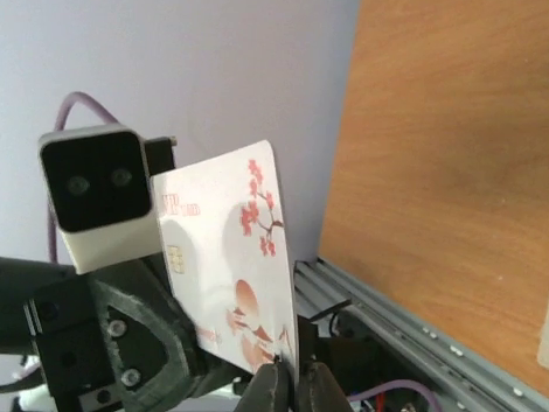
the surface at (453, 77) depth estimate = 441 millimetres
which nearer the surface at (108, 309) or the surface at (383, 57) = The surface at (108, 309)
which nearer the surface at (164, 82) or the surface at (165, 293) = The surface at (165, 293)
